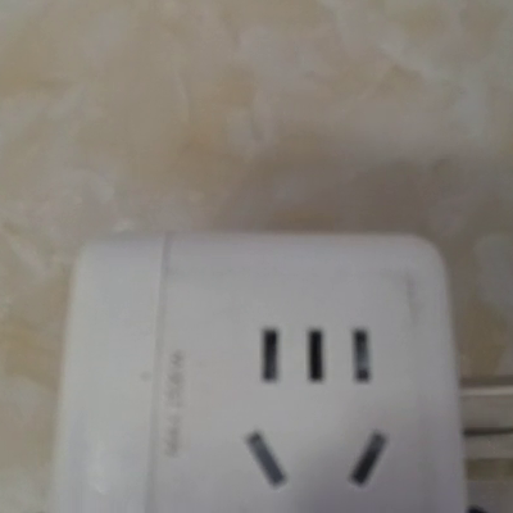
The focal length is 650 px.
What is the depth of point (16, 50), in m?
0.19
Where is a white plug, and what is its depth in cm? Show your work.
Position in the image: (250, 372)
Endpoints: (64, 373), (457, 373)
Size in pixels = 457 - 64 = 393 px
Actual size: about 5.4 cm
Distance from the camera = focal length * actual size / size in pixels = 650 * 5.4 / 393 = 8.9 cm
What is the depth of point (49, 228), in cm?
17.3
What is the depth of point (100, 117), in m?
0.18
